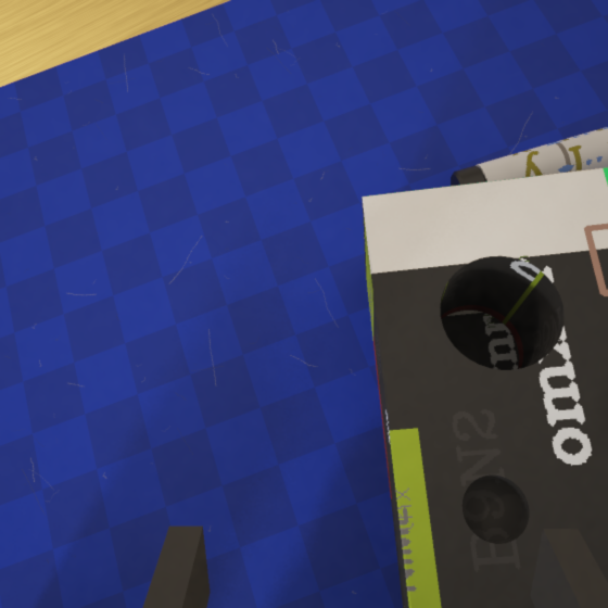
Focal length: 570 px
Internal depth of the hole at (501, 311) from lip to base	2 inches
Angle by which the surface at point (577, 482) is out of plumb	90 deg
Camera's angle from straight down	20 deg
